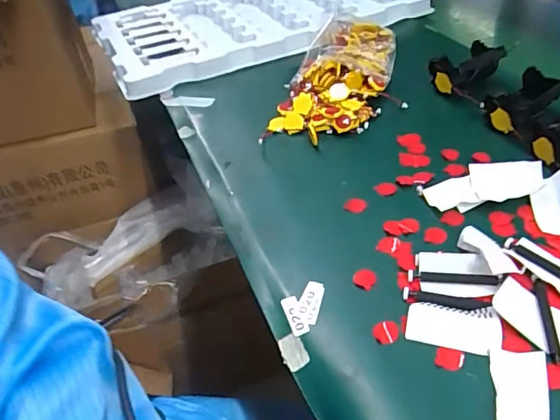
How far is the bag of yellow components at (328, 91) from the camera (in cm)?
52.5
